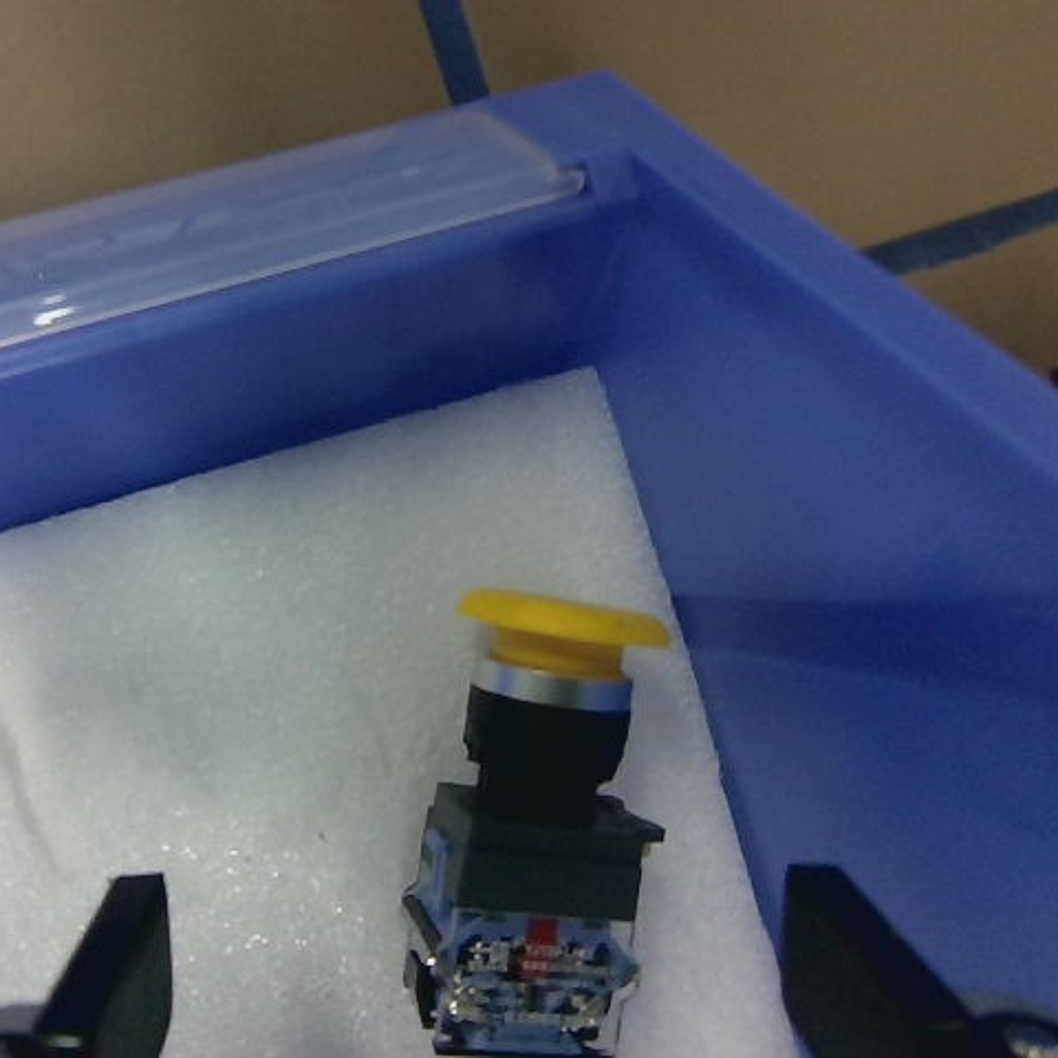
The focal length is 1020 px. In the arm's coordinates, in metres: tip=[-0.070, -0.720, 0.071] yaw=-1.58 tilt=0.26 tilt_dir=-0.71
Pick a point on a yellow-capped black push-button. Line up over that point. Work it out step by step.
Yellow-capped black push-button: pixel (543, 847)
Where the gripper would land: (454, 883)
Offset right in the picture ≈ 0.016 m
Offset up in the picture ≈ 0.005 m
Picture right, in the arm's axes = (cos(yaw), sin(yaw)) = (cos(-1.58), sin(-1.58)) = (-0.009, -1.000)
Picture up, in the arm's axes = (-sin(yaw), cos(yaw)) = (1.000, -0.009)
Move = offset right · picture right + offset up · picture up = 0.016 · (-0.009, -1.000) + 0.005 · (1.000, -0.009) = (0.005, -0.016) m
Goal = tip + move = (-0.070, -0.720) + (0.005, -0.016) = (-0.065, -0.736) m
Distance to move = √(0.005² + (-0.016)²) = 0.017 m
Lined up already (within 0.02 m)? 0.017 < 0.02, so yes
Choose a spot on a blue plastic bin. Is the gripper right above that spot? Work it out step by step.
Blue plastic bin: pixel (781, 331)
Where the gripper would land: (454, 883)
Offset right in the picture ≈ 0.042 m
Offset up in the picture ≈ 0.083 m
Picture right, in the arm's axes = (cos(yaw), sin(yaw)) = (cos(-1.58), sin(-1.58)) = (-0.009, -1.000)
Picture up, in the arm's axes = (-sin(yaw), cos(yaw)) = (1.000, -0.009)
Move = offset right · picture right + offset up · picture up = 0.042 · (-0.009, -1.000) + 0.083 · (1.000, -0.009) = (0.083, -0.043) m
Goal = tip + move = (-0.070, -0.720) + (0.083, -0.043) = (0.013, -0.763) m
Distance to move = √(0.083² + (-0.043)²) = 0.093 m
Lined up (within 0.02 m)? 0.093 ≥ 0.02, so no
